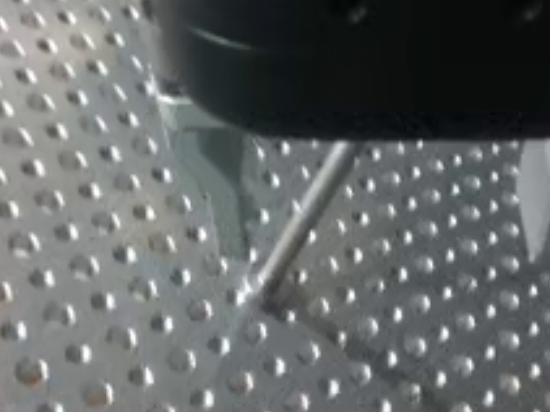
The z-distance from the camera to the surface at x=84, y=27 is 0.335 meters.
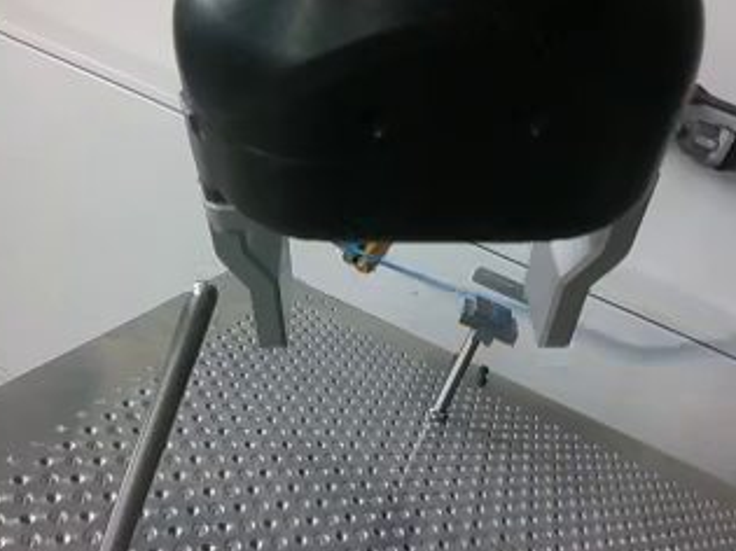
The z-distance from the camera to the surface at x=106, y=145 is 1.293 meters.
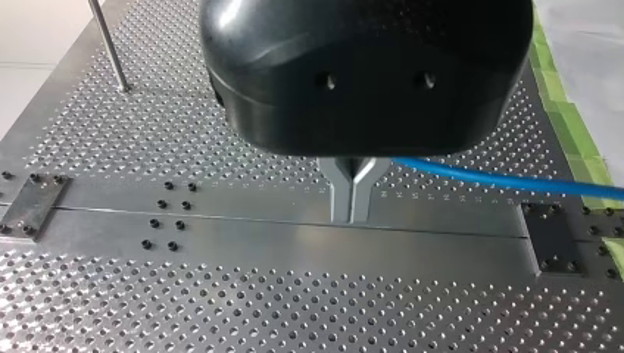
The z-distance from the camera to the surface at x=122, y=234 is 0.526 meters.
